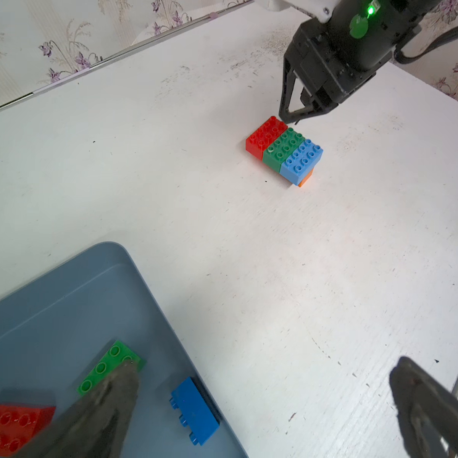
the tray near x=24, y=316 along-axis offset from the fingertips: 14.0cm
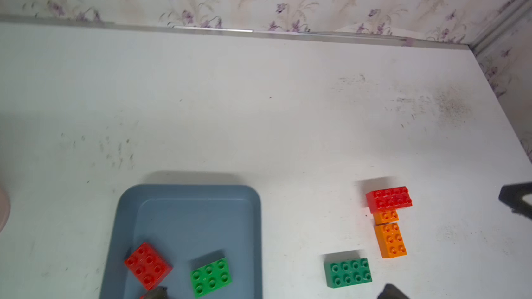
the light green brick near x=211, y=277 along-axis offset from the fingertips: 12.9cm
